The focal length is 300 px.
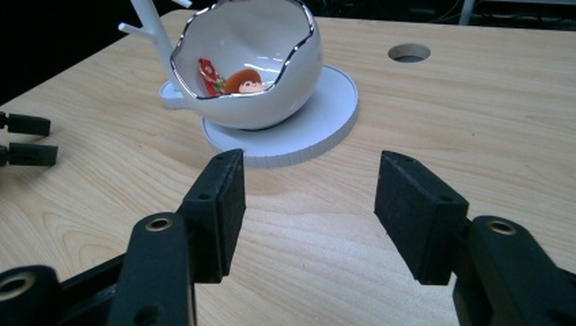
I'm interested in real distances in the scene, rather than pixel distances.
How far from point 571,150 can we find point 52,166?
19.59 inches

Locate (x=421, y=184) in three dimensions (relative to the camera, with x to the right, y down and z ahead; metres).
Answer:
(0.036, 0.006, 0.080)

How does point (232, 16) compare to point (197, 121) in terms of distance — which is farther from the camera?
point (197, 121)

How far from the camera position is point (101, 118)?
38.5cm

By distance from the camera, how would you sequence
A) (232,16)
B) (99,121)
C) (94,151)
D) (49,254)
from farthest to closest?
(99,121)
(94,151)
(232,16)
(49,254)

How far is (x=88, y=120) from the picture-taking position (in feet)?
1.277

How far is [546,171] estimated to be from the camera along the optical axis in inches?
8.55

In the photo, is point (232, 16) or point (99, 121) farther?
point (99, 121)

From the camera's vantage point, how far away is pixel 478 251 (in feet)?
0.208

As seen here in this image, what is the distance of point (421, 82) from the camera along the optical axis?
31.8cm

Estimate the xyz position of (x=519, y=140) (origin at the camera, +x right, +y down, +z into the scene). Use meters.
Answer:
(0.191, -0.018, 0.241)

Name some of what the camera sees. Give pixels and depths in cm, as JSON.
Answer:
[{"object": "white post", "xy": [154, 27], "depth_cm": 31.7}, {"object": "white stand", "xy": [326, 114], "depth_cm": 28.5}, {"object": "white egg-shaped bowl", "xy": [260, 41], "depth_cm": 31.1}]

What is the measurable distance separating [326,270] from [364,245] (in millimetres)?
32

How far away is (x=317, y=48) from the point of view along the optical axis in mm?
245

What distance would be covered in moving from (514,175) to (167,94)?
0.365 m

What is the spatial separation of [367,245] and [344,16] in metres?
1.730

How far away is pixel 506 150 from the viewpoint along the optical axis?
0.237 metres

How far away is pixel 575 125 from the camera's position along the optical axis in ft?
0.794
